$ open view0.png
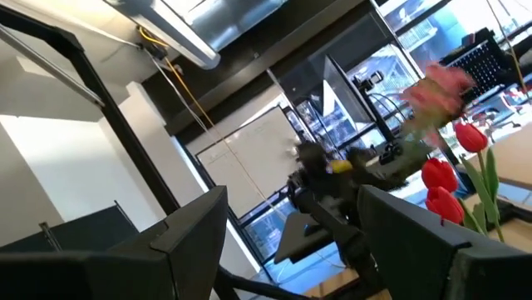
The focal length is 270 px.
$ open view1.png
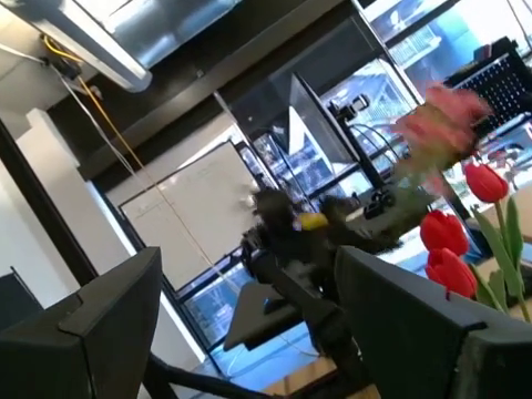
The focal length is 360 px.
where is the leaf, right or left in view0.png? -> right
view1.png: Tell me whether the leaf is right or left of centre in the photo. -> right
